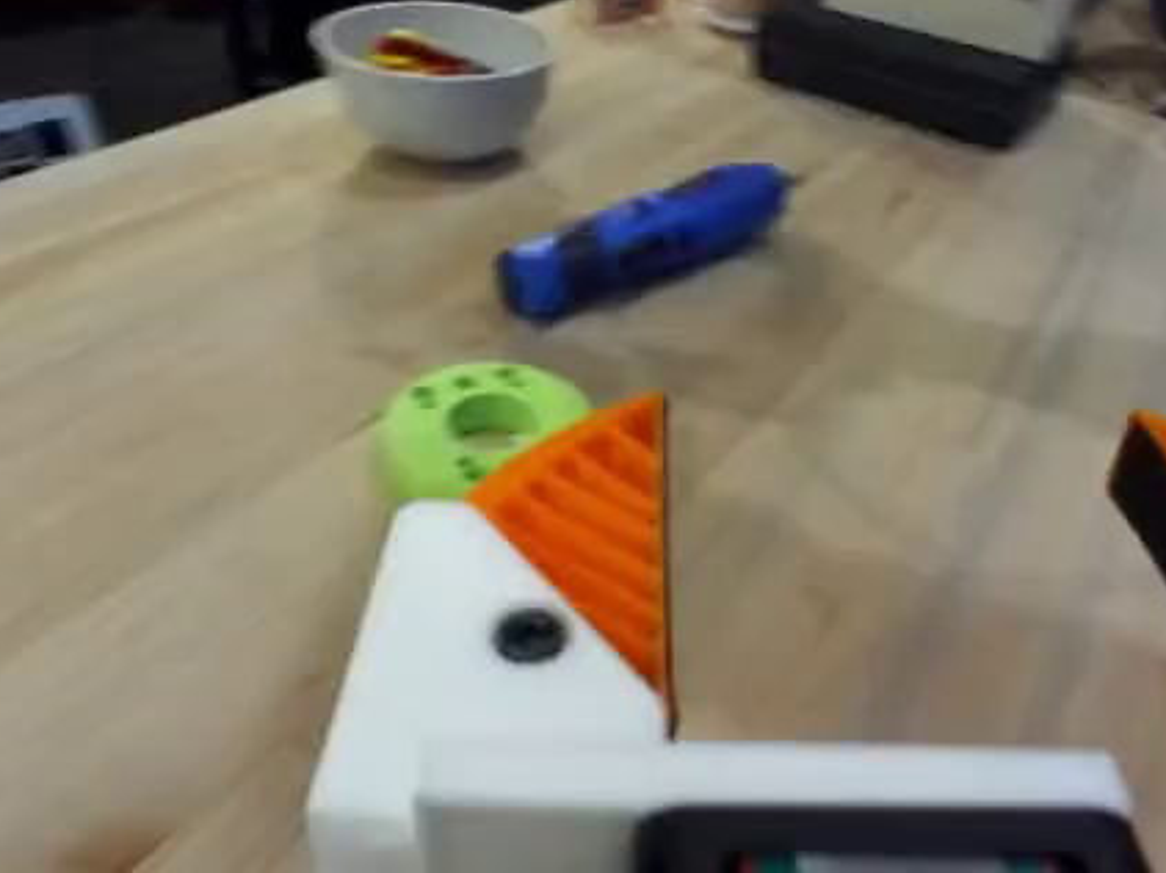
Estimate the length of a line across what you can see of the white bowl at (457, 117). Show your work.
Actual span ≈ 12.6 cm
Edges: (335, 81), (545, 81)
Span in pixels = 545 − 335 = 210 px
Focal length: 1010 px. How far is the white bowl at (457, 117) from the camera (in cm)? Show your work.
Depth = focal length × actual span / span in pixels = 1010 × 12.6 / 210 = 60.6 cm
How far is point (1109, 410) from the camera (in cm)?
51.0
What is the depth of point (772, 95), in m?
0.834
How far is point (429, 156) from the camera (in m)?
0.636
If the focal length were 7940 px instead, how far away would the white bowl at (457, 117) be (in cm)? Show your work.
Depth = focal length × actual span / span in pixels = 7940 × 12.6 / 210 = 476.4 cm
